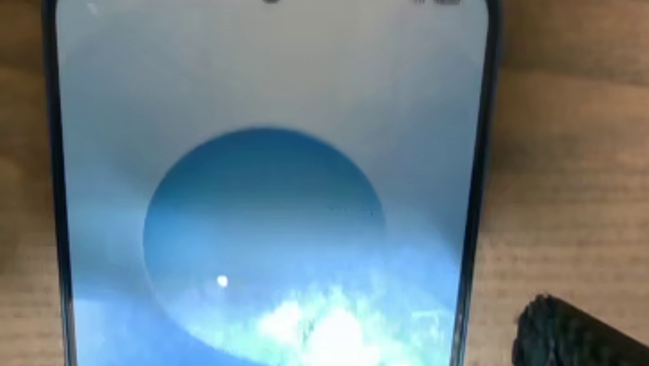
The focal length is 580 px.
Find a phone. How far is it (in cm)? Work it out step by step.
Pixel: (270, 88)
Endpoints: (56, 202), (480, 202)
Apparent span = 480 - 56 = 424 px
Actual span: about 7.6 cm
Distance from the camera = focal length * actual span / apparent span = 580 * 7.6 / 424 = 10.4 cm
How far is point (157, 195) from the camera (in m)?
0.103
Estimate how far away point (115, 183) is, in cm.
10.3
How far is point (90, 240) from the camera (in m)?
0.105
